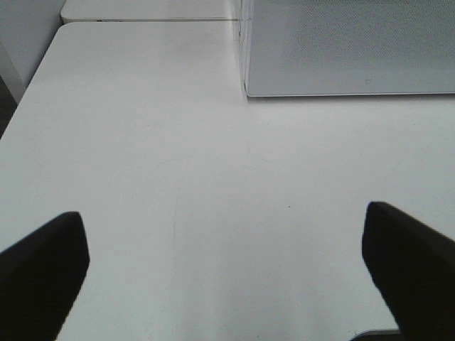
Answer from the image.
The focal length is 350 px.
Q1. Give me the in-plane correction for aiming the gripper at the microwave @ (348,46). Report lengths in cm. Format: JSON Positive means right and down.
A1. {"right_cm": 16.7, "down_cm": -4.1}

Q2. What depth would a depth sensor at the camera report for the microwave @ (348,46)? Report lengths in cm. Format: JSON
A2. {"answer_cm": 46.5}

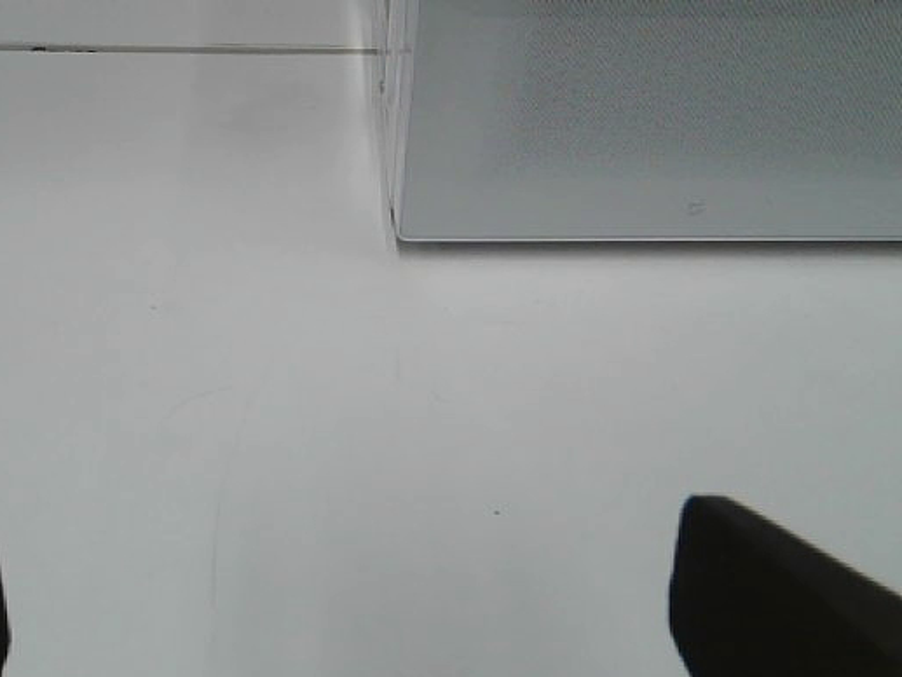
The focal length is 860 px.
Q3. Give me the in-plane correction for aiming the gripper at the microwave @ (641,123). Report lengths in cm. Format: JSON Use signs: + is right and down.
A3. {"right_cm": 16.7, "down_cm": -3.7}

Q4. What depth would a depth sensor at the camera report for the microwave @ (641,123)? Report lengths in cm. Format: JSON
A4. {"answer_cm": 46.6}

